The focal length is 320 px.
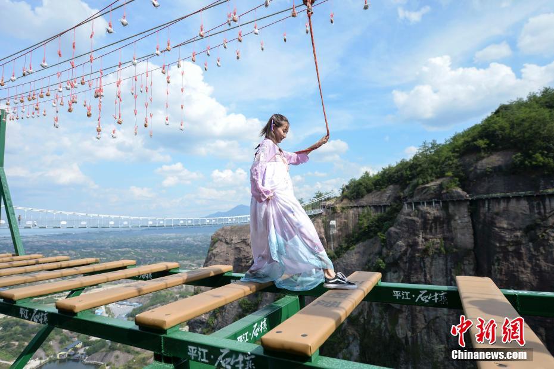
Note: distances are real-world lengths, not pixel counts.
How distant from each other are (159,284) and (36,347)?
0.89 m

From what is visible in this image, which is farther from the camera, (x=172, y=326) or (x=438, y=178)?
(x=438, y=178)

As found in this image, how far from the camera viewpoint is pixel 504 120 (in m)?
17.5

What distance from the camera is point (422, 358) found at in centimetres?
1661

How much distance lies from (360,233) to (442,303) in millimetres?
18924

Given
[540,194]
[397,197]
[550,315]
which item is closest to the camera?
[550,315]

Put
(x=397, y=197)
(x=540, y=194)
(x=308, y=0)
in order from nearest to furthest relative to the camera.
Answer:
(x=308, y=0) → (x=540, y=194) → (x=397, y=197)

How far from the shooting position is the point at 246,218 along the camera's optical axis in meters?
28.0

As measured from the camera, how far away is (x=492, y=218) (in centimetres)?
1530

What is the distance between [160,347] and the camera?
164cm

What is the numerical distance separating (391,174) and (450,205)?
5.48 meters

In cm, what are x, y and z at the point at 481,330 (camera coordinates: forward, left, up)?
(139, -89, -64)

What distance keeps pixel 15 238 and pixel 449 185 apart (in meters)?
18.2

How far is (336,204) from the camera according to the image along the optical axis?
22.9m

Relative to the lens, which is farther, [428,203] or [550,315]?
[428,203]

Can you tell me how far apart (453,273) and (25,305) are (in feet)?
58.7

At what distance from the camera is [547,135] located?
15641 millimetres

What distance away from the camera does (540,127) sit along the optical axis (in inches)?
623

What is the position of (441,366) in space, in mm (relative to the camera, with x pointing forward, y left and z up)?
(15836, -8197, -9090)

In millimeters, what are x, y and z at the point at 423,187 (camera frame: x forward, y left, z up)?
(18297, -8440, -189)

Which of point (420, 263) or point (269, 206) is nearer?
point (269, 206)

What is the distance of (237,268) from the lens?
22.7 m

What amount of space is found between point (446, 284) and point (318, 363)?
18.6 m
